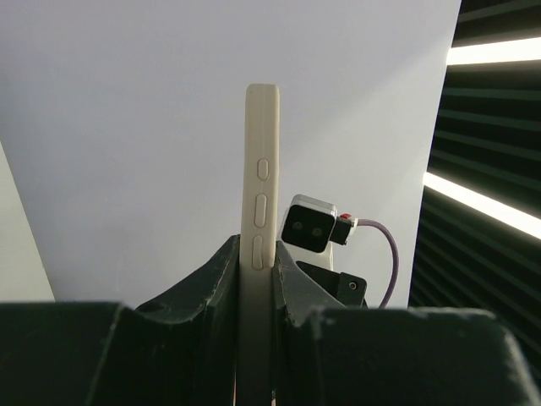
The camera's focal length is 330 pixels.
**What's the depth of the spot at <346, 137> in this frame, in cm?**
79.8

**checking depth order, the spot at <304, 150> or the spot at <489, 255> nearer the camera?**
spot at <304, 150>

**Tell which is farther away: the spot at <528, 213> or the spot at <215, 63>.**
spot at <528, 213>

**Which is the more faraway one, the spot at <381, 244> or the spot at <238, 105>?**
spot at <381, 244>

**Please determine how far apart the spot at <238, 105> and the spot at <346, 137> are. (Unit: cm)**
27.2

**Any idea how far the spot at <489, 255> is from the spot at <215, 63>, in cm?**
233.9

